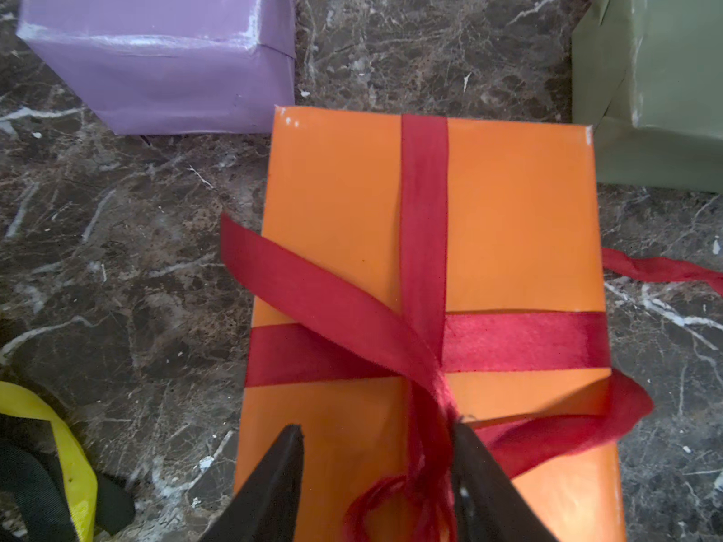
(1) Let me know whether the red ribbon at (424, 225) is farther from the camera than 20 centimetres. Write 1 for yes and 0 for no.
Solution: 0
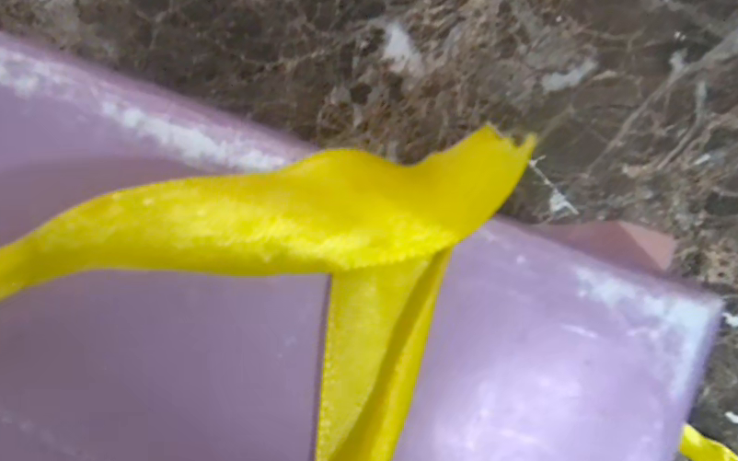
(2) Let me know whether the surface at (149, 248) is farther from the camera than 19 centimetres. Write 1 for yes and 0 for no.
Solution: 0
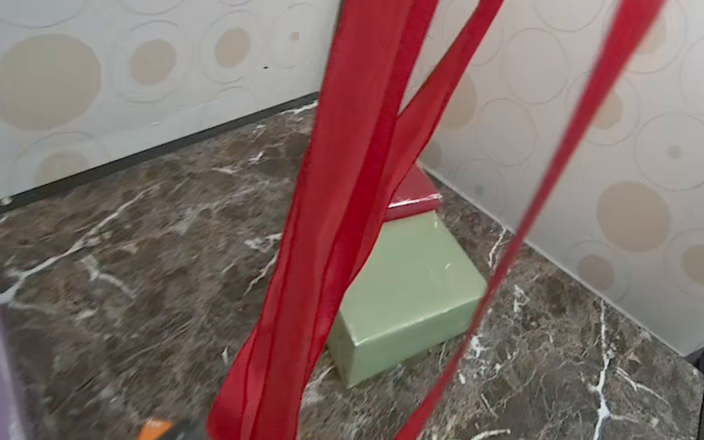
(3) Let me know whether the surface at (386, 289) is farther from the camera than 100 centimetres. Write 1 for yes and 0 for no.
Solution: 0
